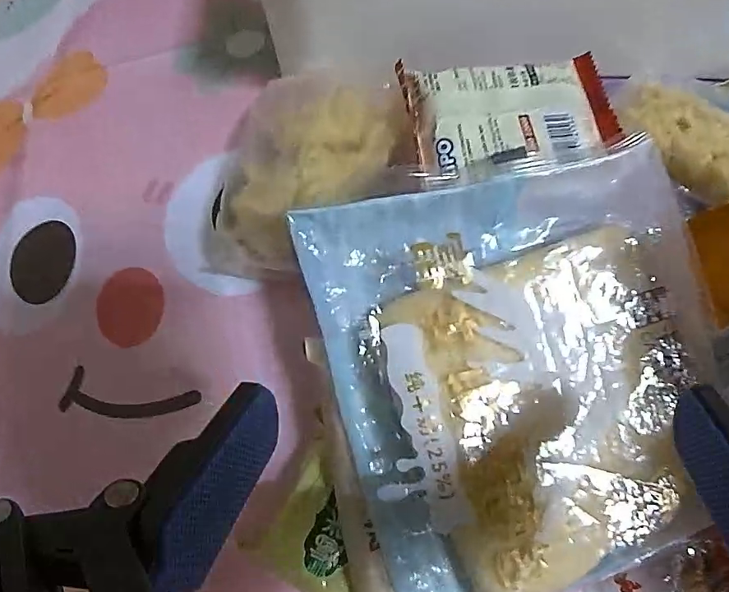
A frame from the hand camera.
Along the camera's viewing axis, the blue bread packet at (x=514, y=400) is 137 millimetres out.
The z-distance from the camera to the spot at (x=518, y=301) is 142 millimetres.
The photo places the spot at (x=307, y=421) at a depth of 185 millimetres.
The photo places the spot at (x=180, y=383) at a depth of 190 millimetres.
The real-world distance between the spot at (x=460, y=248) and the blue bread packet at (x=514, y=400) is approximately 47 millimetres.
The z-distance from the camera to the spot at (x=664, y=514) is 134 millimetres.
The distance from the camera to the spot at (x=460, y=248) comes out to 146 millimetres.
The spot at (x=243, y=230) lies at roughly 180 millimetres from the camera.
